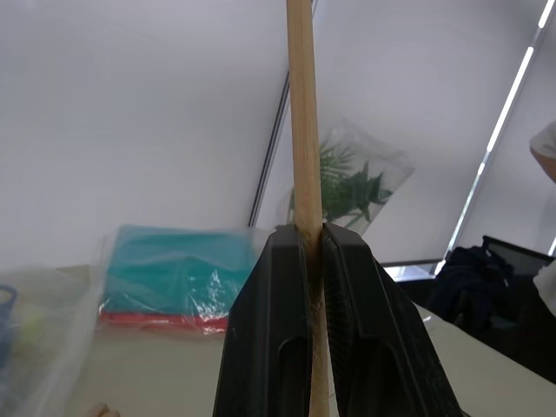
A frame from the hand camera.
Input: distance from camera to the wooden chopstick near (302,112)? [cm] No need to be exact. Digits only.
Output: 10
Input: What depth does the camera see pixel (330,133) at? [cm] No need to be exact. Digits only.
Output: 66
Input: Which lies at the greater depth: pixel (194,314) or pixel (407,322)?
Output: pixel (194,314)
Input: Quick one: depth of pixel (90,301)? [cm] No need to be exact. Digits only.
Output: 40
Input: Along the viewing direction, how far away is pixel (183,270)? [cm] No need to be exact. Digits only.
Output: 45
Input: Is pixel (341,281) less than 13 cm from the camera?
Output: yes
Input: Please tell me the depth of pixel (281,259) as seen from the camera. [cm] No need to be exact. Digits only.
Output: 7
